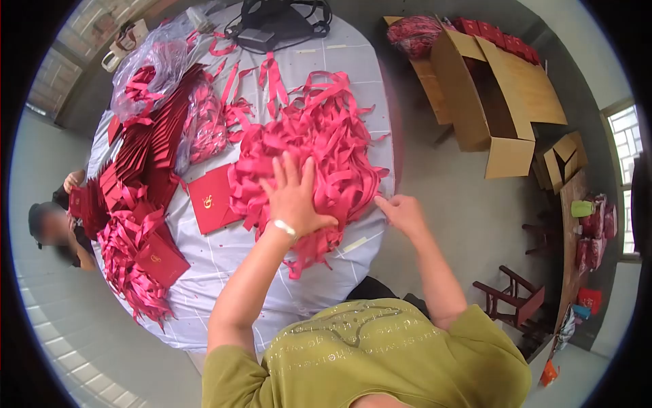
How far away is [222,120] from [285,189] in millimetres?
287

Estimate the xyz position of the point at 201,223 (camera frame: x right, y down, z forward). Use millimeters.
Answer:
(-324, 42, 451)

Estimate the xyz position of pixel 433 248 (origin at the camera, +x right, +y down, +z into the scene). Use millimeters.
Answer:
(195, 80, 360)

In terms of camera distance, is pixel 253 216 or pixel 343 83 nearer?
pixel 253 216

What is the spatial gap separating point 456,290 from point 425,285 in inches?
2.63

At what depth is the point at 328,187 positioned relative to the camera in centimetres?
38.8

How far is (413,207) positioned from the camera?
40.2cm

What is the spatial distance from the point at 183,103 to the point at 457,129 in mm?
1097

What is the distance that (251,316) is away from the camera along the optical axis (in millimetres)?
291

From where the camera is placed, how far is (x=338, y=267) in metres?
0.46

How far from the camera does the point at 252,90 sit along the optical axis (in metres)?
0.48

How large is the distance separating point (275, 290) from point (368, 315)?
25.8cm

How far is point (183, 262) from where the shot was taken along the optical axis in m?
0.45

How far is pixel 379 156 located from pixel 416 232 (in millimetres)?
203

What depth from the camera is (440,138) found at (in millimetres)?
1304

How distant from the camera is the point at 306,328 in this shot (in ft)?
0.85

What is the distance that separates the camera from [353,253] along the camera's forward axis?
17.93 inches

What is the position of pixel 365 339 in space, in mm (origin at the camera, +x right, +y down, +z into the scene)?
(45, 175, 233)

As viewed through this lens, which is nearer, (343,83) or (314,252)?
(314,252)

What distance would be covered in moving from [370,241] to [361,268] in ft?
0.21
